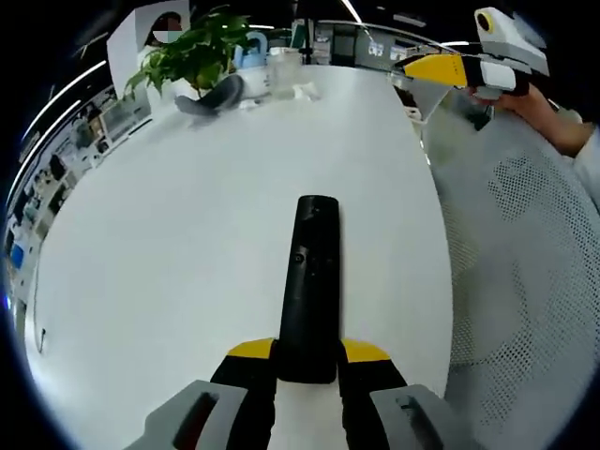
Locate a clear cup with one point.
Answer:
(283, 70)

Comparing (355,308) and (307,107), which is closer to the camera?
(355,308)

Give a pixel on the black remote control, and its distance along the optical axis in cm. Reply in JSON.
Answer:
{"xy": [310, 282], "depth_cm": 11.9}

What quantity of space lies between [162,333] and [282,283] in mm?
116

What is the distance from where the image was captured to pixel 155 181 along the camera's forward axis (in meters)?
0.229

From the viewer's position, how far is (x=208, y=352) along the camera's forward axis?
0.115 m

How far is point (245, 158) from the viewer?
24.1cm

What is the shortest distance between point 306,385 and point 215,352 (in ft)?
0.226

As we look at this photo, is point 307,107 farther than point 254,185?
Yes

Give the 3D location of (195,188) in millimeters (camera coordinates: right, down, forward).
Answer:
(-143, -65, 210)

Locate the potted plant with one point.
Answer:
[192, 52]

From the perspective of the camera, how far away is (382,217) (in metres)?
0.185

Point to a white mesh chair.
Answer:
(524, 272)

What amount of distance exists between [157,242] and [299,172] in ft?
0.589

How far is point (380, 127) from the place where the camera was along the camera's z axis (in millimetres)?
304

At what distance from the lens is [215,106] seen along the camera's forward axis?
368mm

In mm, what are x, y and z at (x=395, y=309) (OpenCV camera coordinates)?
(65, 52, 135)

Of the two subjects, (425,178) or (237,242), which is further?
(425,178)

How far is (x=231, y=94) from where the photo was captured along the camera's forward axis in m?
0.358

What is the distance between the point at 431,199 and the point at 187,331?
0.282 meters

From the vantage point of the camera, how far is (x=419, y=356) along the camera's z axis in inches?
4.46

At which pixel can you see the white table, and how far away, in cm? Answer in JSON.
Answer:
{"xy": [169, 282], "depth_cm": 14.4}
